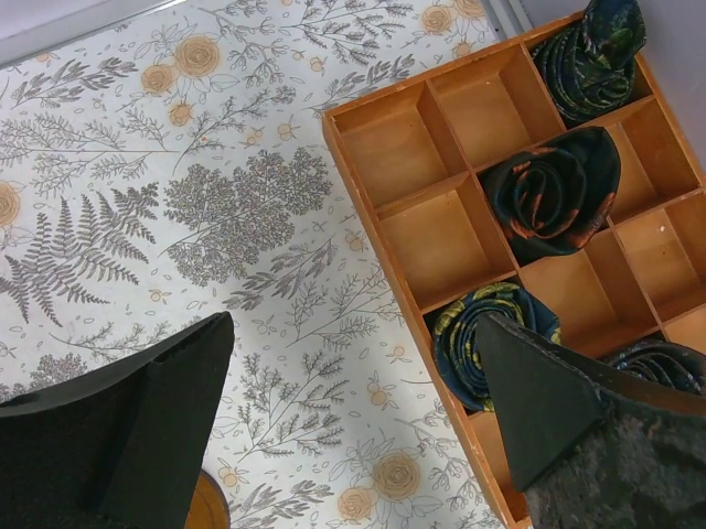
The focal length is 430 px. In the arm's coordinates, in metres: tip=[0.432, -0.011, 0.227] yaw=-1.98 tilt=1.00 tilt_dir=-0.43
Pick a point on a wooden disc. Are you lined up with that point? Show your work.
Wooden disc: at (204, 507)
Spot straight below the gripper: (350, 323)
Offset right in the image ≈ -0.115 m
Offset up in the image ≈ -0.145 m
Image right, in the arm's axes = (cos(yaw), sin(yaw)) = (cos(-1.98), sin(-1.98)) = (-0.398, -0.917)
Image up, in the arm's axes = (-sin(yaw), cos(yaw)) = (0.917, -0.398)
Move = offset right × image right + offset up × image up = -0.115 × (-0.398, -0.917) + (-0.145) × (0.917, -0.398) = (-0.087, 0.163) m
Goal = tip + move = (0.432, -0.011) + (-0.087, 0.163) = (0.345, 0.152) m
Distance to move = √((-0.087)² + 0.163²) = 0.185 m
Lined up (within 0.02 m)? 0.185 ≥ 0.02, so no
